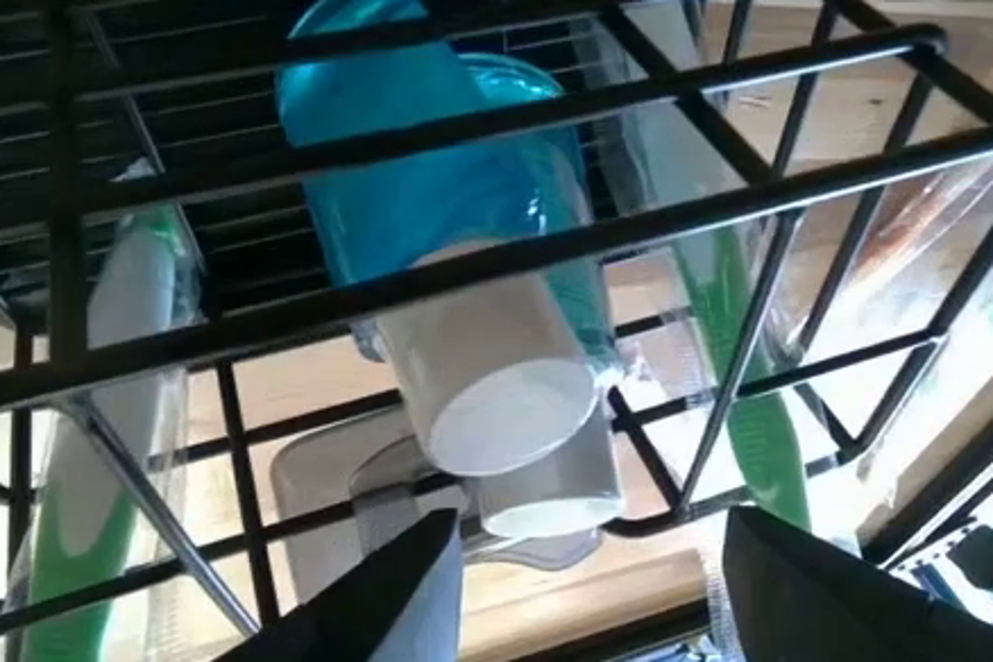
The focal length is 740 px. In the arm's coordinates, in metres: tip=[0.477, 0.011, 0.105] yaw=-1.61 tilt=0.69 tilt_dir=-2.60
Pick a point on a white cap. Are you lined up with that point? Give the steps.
White cap: at (502, 431)
Going straight down, the gripper lands at: (588, 502)
Offset right in the picture ≈ -0.014 m
Offset up in the picture ≈ 0.026 m
Picture right, in the arm's axes = (cos(yaw), sin(yaw)) = (cos(-1.61), sin(-1.61)) = (-0.039, -0.999)
Picture up, in the arm's axes = (-sin(yaw), cos(yaw)) = (0.999, -0.039)
Move = offset right × picture right + offset up × picture up = -0.014 × (-0.039, -0.999) + 0.026 × (0.999, -0.039) = (0.027, 0.013) m
Goal = tip + move = (0.477, 0.011) + (0.027, 0.013) = (0.504, 0.024) m
Length of the move = √(0.027² + 0.013²) = 0.030 m
Lined up (within 0.02 m)? 0.030 ≥ 0.02, so no
